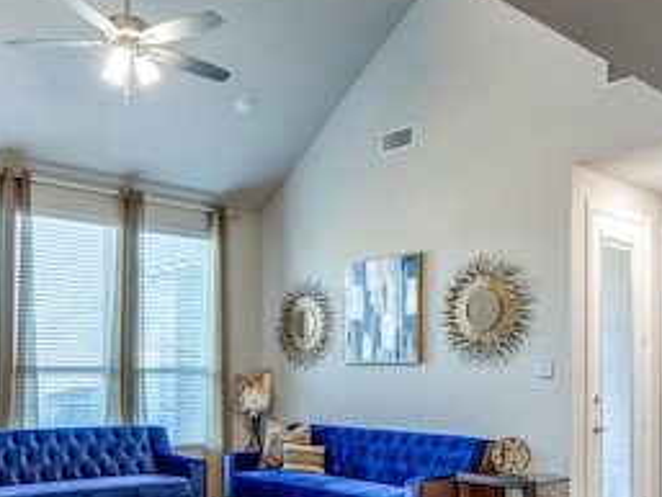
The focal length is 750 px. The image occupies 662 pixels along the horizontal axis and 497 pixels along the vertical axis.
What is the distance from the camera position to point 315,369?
6646 millimetres

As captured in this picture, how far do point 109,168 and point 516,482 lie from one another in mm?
4135

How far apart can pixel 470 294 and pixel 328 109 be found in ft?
7.49

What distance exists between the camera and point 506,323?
5.18 meters

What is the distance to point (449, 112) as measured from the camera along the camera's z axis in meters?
5.86

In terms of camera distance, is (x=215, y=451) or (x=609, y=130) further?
(x=215, y=451)

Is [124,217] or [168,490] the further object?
[124,217]

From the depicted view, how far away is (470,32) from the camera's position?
5.78 m

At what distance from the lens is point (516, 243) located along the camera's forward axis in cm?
527

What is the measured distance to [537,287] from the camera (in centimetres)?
508

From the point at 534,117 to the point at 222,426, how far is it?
12.4ft

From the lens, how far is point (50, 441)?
5.51 m

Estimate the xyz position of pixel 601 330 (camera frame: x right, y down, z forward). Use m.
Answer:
(1.84, 0.58, 5.11)

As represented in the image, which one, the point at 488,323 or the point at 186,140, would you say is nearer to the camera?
the point at 488,323

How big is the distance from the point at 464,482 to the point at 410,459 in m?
0.74

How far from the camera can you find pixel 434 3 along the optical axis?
6.04m

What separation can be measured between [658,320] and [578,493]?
162cm

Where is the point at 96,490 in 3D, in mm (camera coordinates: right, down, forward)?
(-1624, 1679, 4985)

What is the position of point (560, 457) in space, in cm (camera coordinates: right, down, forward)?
(149, 137, 475)

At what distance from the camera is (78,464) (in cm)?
558

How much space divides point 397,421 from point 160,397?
2.17 meters
